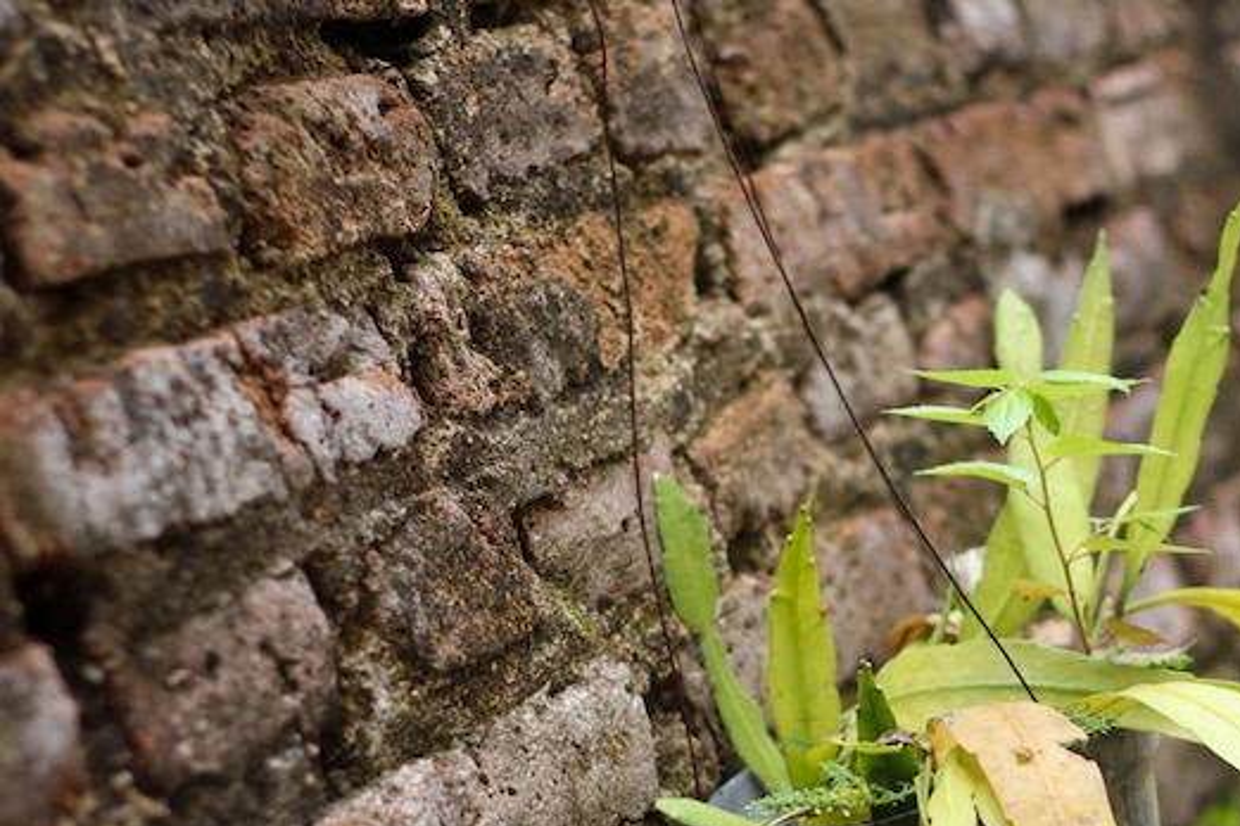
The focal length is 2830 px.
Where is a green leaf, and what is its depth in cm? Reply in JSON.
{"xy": [1184, 402], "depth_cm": 142.7}
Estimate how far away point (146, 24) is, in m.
1.12
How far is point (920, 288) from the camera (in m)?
1.67
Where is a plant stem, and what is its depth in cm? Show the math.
Pixel: (1058, 544)
Edges: (1029, 421), (1086, 653)
Size in the image = √((1086 − 1029)² + (653 − 421)²) = 239 px
Physical size ≈ 11.5 cm
Depth = focal length × physical size / size in the image = 2830 × 11.5 / 239 = 136.2 cm
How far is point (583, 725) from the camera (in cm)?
129.1
